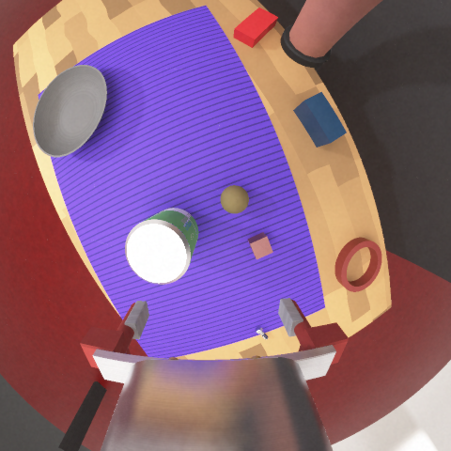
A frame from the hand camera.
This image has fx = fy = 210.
the block seen at <319, 120> side relative to gripper (left/right): right
the block seen at <255, 27> target offset from the jaw tips: right by 68 mm, then up by 340 mm, then forward by 179 mm
the bowl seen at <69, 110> left-right relation to gripper: left
approach-axis distance from the fingertips to the block seen at <319, 120>: 152 mm
the roll of tape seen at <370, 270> distance from viewpoint: 322 mm
gripper move toward the bolt: right by 90 mm, then down by 184 mm, then forward by 178 mm
the can target offset from the jaw tips: left by 51 mm, then up by 15 mm, then forward by 86 mm
